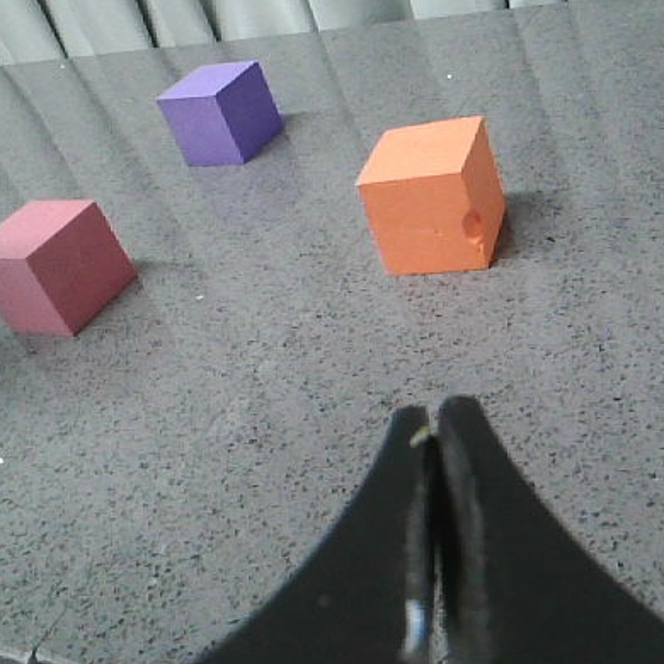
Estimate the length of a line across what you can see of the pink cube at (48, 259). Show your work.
Physical size ~ 8.2 cm
Opposite edges: (15, 211), (90, 319)
Size in the image = sqrt((90 - 15)**2 + (319 - 211)**2) = 131 px
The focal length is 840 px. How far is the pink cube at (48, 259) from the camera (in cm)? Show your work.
Depth = focal length * physical size / size in the image = 840 * 8.2 / 131 = 52.6 cm
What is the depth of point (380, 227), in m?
0.45
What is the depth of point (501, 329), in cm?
40.2
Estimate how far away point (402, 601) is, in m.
0.07
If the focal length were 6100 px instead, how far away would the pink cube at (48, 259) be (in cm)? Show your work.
Depth = focal length * physical size / size in the image = 6100 * 8.2 / 131 = 381.8 cm
